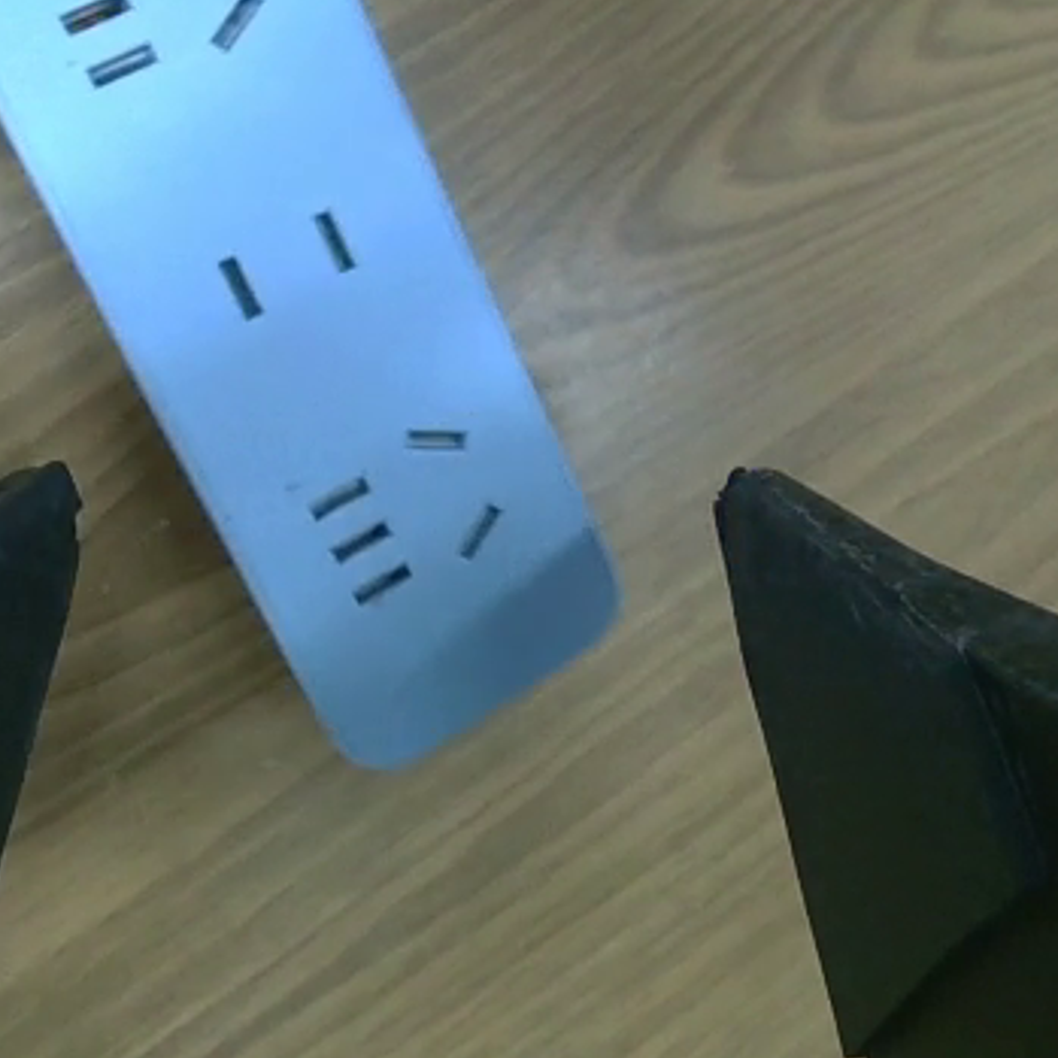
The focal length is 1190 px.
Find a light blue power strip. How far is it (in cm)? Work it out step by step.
Pixel: (259, 198)
Edge pixels: (45, 205), (373, 34)
Span in pixels = sqrt((373 - 45)^2 + (205 - 34)^2) = 370 px
Actual span ≈ 4.2 cm
Depth = focal length * actual span / span in pixels = 1190 * 4.2 / 370 = 13.5 cm
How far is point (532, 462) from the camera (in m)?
0.151
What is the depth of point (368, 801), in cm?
18.3
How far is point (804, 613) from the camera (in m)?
0.119
